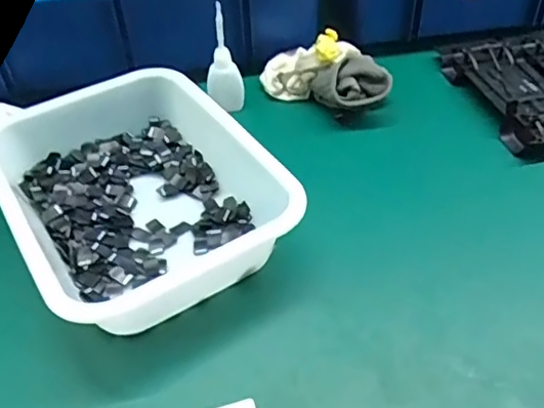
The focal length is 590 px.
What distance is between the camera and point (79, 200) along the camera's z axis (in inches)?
19.21

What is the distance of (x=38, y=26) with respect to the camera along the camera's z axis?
60.0cm

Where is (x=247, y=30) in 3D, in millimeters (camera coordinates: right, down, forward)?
(-25, -180, 612)

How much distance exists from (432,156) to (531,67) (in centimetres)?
16.6

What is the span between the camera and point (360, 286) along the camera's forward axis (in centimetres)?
44.1

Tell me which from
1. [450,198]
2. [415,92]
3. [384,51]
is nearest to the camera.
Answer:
[450,198]

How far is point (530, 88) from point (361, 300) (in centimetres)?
29.6

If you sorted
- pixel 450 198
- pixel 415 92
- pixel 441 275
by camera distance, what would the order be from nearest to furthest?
pixel 441 275 → pixel 450 198 → pixel 415 92

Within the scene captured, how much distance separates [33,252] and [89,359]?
3.14 inches

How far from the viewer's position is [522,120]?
53.3 cm

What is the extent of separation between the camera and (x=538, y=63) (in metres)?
0.606

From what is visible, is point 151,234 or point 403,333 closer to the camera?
point 403,333

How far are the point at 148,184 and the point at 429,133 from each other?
26.2 centimetres

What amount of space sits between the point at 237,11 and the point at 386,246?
0.284 m

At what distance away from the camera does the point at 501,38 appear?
0.652 meters

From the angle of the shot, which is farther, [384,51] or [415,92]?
[384,51]

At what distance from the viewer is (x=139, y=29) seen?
57.9cm

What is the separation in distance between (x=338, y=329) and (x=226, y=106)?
27.5 cm

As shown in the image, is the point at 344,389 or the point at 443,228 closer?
the point at 344,389

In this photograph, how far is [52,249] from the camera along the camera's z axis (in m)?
0.448

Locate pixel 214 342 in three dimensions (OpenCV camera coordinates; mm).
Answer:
(-39, 94, 400)

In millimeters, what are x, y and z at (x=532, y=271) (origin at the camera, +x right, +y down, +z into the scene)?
(202, 52, 457)

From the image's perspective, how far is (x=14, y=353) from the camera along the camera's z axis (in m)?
0.397
